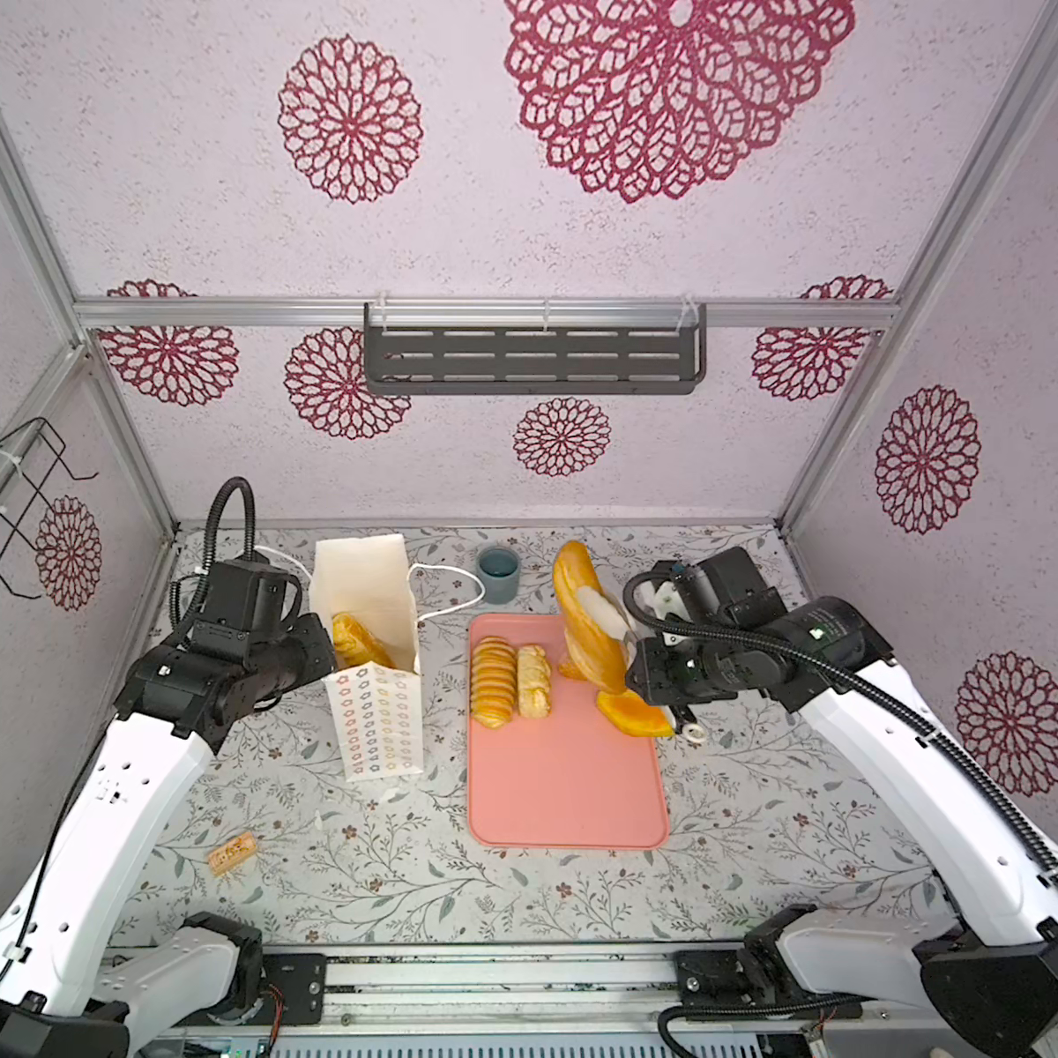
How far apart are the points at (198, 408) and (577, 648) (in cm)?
73.7
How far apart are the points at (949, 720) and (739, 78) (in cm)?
85.4
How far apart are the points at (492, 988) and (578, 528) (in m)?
0.778
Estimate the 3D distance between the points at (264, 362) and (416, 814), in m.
0.717
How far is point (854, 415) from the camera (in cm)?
107.0
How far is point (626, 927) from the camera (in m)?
0.800
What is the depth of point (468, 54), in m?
0.735
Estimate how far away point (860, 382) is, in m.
1.035
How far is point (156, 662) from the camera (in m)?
0.497
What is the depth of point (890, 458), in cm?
101.7
